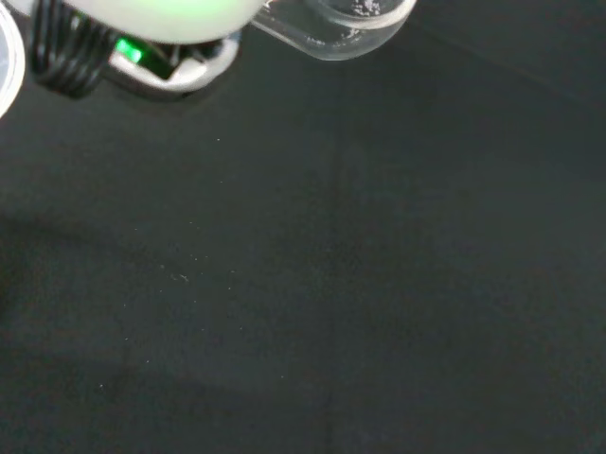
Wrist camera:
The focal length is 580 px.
Please tell me the depth of pixel (222,83) as seen from the camera. Tell me briefly.
Relative to the camera, pixel (222,83) sits at a depth of 43.4 cm.
Tell me how far into the scene pixel (509,35) sits, measured from the camera. Tell me briefly.
Pixel (509,35) sits 66.6 cm from the camera.
Which is nearest the camera out of pixel (501,100) and pixel (169,302)? Tell me briefly.
Looking at pixel (501,100) and pixel (169,302), the camera sits closer to pixel (169,302).
